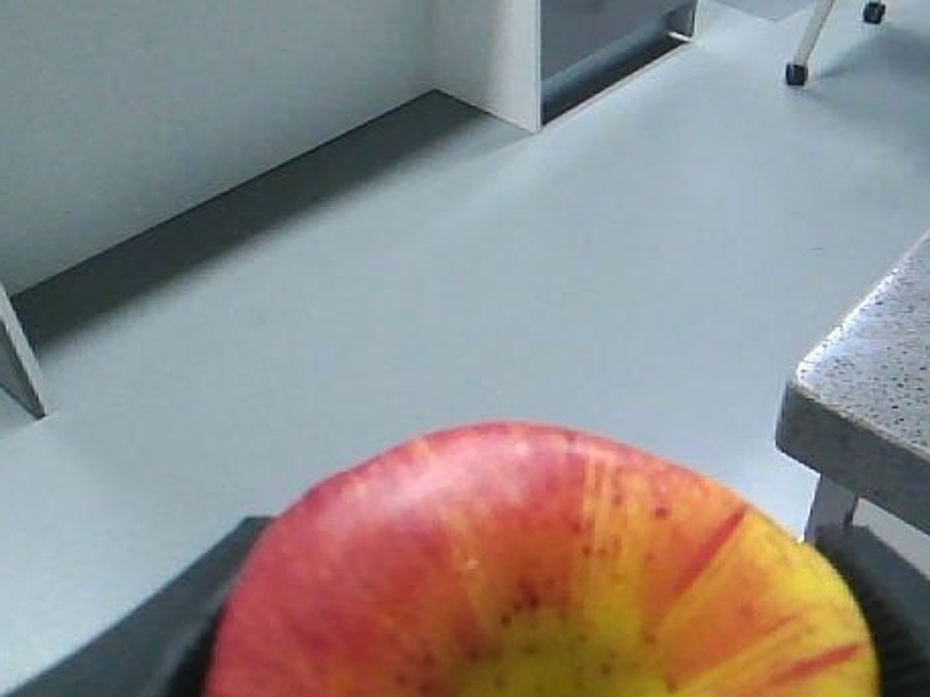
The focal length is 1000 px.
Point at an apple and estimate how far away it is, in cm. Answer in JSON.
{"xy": [514, 643], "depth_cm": 8.8}
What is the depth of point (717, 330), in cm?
173.8
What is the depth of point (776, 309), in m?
1.784
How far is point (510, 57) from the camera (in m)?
2.193
